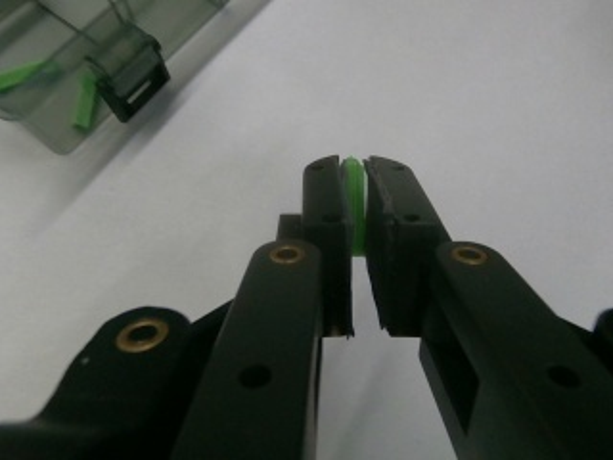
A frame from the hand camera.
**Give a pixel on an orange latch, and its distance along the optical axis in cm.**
not visible

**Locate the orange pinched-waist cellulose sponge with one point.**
not in view

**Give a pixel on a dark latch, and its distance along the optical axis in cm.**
column 129, row 77, 15 centimeters

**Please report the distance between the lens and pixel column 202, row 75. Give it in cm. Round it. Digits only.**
18

